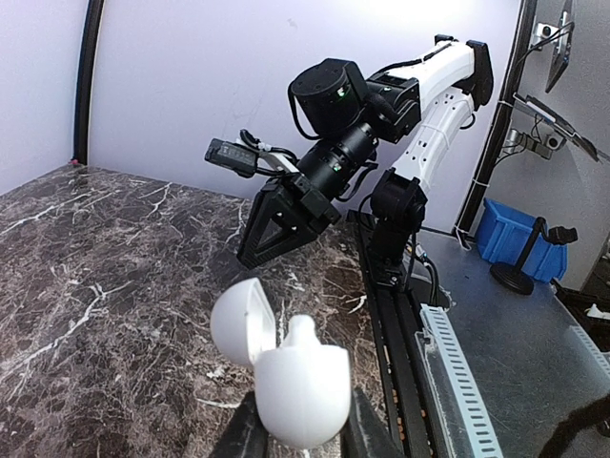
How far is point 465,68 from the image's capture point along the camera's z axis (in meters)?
0.412

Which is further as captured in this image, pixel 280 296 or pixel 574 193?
pixel 574 193

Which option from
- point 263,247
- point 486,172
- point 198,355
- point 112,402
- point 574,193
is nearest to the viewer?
point 112,402

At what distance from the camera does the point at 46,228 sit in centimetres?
41.3

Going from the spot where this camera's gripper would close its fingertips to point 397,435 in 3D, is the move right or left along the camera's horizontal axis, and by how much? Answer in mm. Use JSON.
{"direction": "right", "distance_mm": 92}

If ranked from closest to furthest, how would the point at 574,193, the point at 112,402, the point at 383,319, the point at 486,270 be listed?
the point at 112,402 → the point at 383,319 → the point at 486,270 → the point at 574,193

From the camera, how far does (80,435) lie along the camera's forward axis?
0.184 meters

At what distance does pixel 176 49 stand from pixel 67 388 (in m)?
0.703

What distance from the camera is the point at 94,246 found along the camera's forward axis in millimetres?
411

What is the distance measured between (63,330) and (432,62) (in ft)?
1.853

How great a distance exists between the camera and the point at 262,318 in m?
0.087

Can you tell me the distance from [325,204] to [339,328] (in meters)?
0.163

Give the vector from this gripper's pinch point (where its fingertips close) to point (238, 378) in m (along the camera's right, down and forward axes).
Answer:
(-0.058, 0.087, 0.195)

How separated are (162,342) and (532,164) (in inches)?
40.82

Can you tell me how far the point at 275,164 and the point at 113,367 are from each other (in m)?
0.258

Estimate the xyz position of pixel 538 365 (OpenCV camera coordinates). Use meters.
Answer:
(0.355, 0.199, 0.363)

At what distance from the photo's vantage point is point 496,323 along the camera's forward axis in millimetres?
447

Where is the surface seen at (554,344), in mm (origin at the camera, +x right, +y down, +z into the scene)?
(438, 195, 414)

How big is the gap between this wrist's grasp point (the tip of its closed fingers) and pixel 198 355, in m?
0.241

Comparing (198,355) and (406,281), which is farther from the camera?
(406,281)

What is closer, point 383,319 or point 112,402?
point 112,402

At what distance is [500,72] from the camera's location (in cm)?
58.9

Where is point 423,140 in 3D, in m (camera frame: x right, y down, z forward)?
(0.202, -0.143, 0.484)

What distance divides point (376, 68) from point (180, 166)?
50.9cm

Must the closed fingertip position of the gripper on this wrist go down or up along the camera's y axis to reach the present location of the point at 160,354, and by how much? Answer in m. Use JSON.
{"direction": "down", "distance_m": 0.068}

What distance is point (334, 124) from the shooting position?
1.044 ft

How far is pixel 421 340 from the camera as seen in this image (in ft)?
1.262
